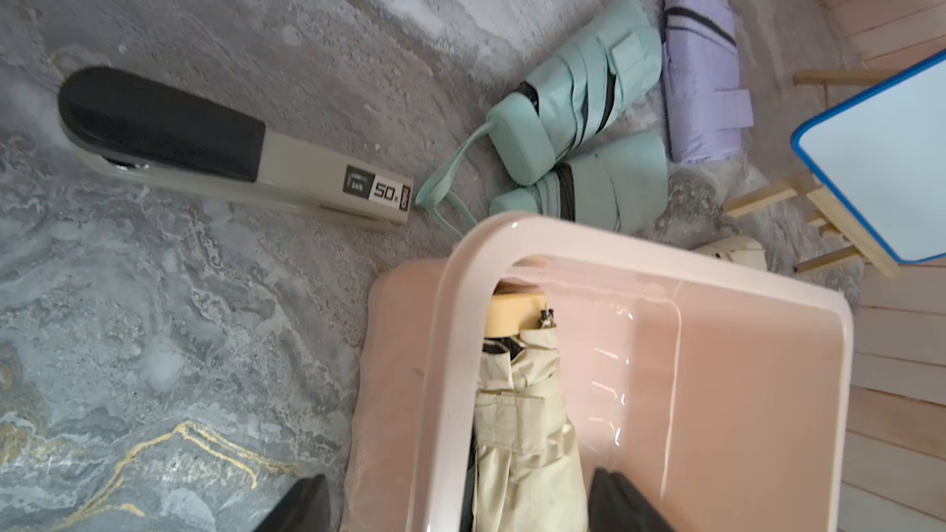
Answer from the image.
| the storage box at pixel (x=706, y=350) depth along approach from the jaw tips (inches) | 7.1 |
| gripper lateral delta to the cream-and-black bar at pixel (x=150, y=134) (inches) | left 4.4 |
| remaining gripper advance to the cream-and-black bar (inches) | 3.6 |
| the storage box L/R of the gripper | right |
| tool-frame up/down offset to the cream-and-black bar (inches) | up 2.1 |
